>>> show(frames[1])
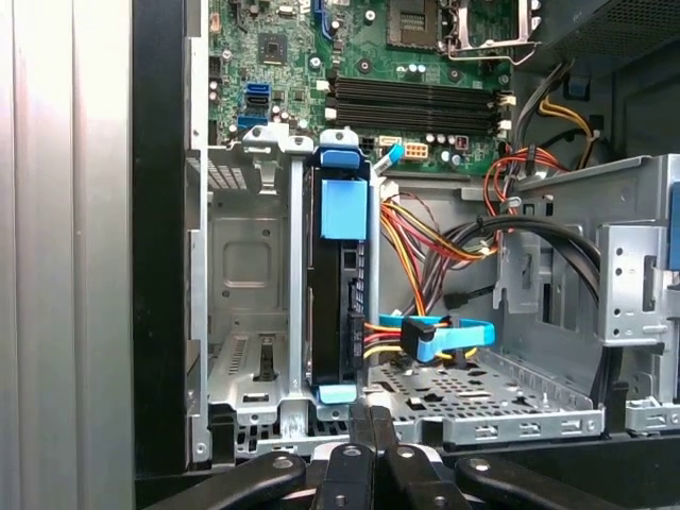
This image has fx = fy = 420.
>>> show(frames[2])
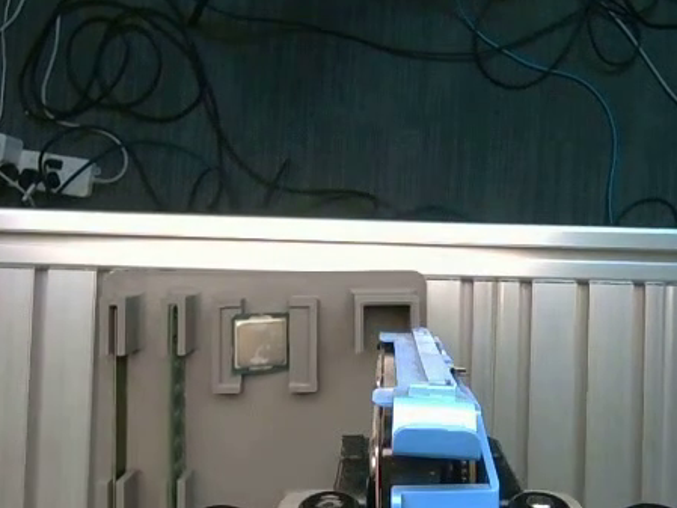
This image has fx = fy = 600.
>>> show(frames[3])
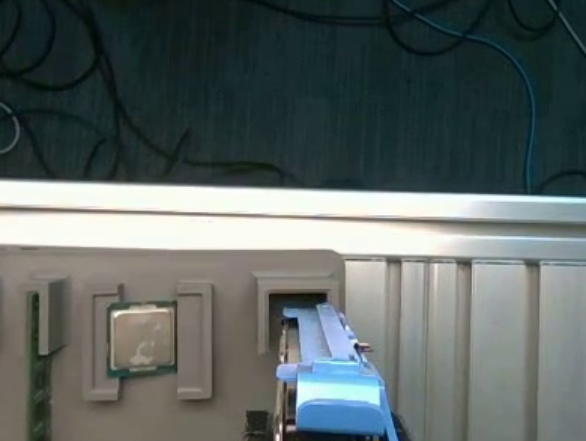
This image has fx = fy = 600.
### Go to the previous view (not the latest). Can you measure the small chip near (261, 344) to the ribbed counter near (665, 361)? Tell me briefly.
They're about 10.7 in apart.

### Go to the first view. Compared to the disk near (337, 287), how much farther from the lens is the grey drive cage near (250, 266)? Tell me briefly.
About 5.6 in further away.

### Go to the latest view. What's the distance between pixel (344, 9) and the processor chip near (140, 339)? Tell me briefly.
Estimated: 39.5 in.

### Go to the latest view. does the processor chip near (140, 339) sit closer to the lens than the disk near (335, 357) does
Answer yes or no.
No.

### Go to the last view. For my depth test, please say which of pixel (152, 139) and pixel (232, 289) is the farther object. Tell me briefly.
The farther one is pixel (152, 139).

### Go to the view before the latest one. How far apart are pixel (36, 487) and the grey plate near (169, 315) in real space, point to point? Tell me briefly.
Estimated: 5.8 in.

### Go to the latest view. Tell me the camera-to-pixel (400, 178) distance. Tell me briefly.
I'd say 45.9 in.

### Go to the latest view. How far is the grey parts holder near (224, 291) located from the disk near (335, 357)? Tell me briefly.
About 6.6 in, straight-line.

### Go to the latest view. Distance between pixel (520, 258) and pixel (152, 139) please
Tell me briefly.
Estimated: 35.9 in.

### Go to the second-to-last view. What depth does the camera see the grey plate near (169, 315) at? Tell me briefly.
14.3 in, roughly.

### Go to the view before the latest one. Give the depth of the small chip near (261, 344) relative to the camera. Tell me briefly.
I'd say 14.9 in.

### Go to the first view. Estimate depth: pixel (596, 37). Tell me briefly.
Approximately 11.9 in.

